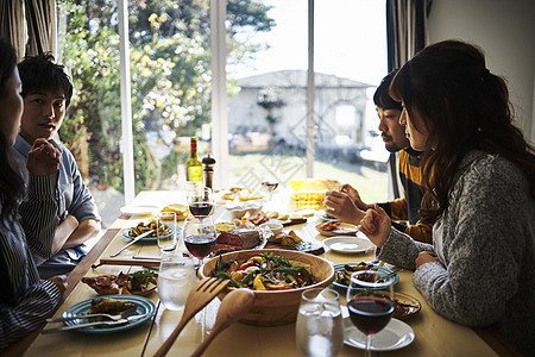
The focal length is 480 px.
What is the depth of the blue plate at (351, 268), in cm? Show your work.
Edge pixels: (332, 282), (399, 278)
Actual size: about 18.8 cm
Apparent size = sqrt((399 - 332)^2 + (282 - 278)^2) = 67 px
Depth = focal length * actual size / apparent size = 480 * 18.8 / 67 = 134.7 cm
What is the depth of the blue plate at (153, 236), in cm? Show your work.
Edge pixels: (122, 234), (181, 233)
Actual size: about 22.9 cm
Apparent size = sqrt((181 - 122)^2 + (234 - 233)^2) = 59 px
Depth = focal length * actual size / apparent size = 480 * 22.9 / 59 = 186.3 cm
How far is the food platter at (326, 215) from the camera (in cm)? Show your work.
Edge pixels: (314, 213), (335, 219)
Actual size: about 10.1 cm
Apparent size = sqrt((335 - 314)^2 + (219 - 213)^2) = 22 px
Depth = focal length * actual size / apparent size = 480 * 10.1 / 22 = 220.4 cm
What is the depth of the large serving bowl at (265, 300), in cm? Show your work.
Edge pixels: (198, 276), (334, 276)
Actual size: about 29.7 cm
Apparent size = 334 - 198 = 136 px
Depth = focal length * actual size / apparent size = 480 * 29.7 / 136 = 104.8 cm
